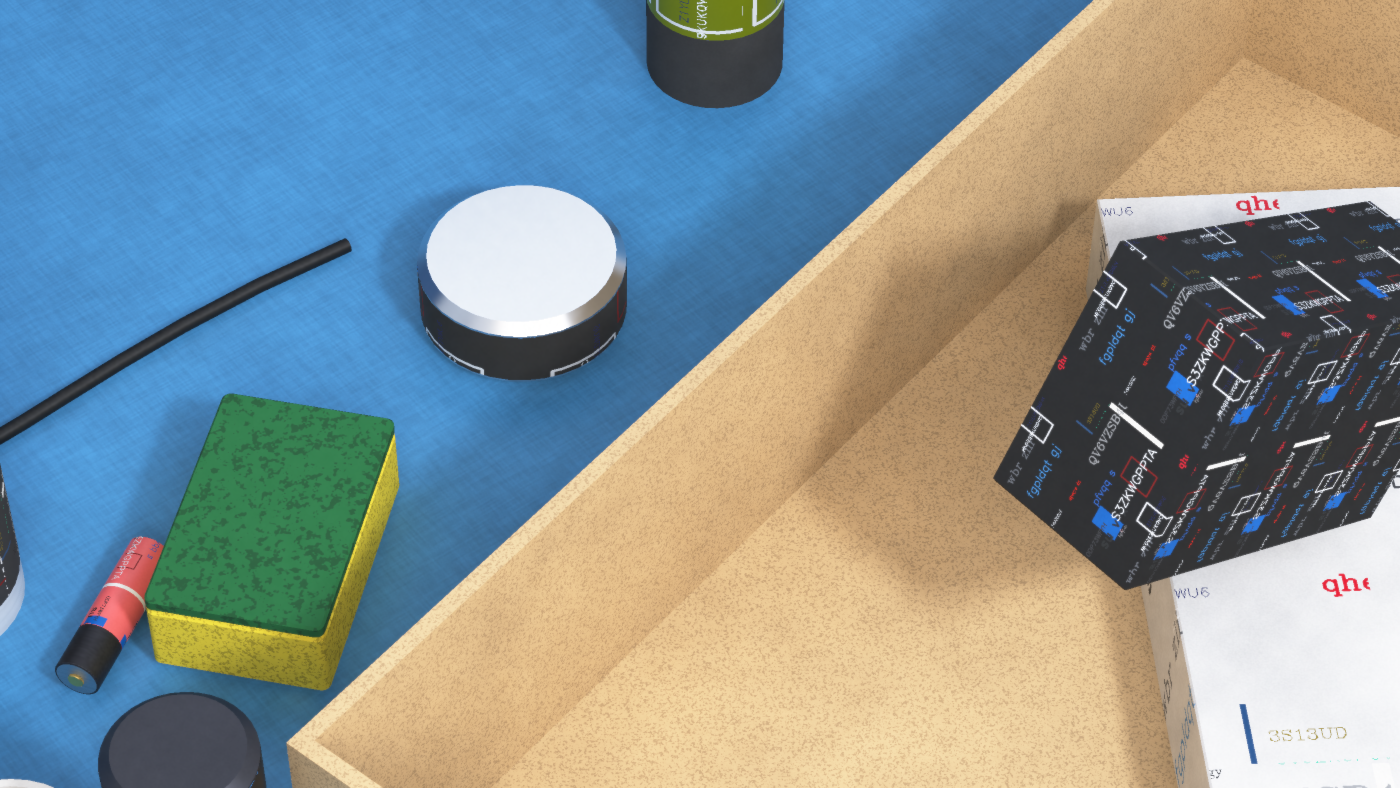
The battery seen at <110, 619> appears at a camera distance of 1.37m.
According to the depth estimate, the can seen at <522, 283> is 1.46m from the camera.
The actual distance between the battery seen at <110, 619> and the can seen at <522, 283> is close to 0.22m.
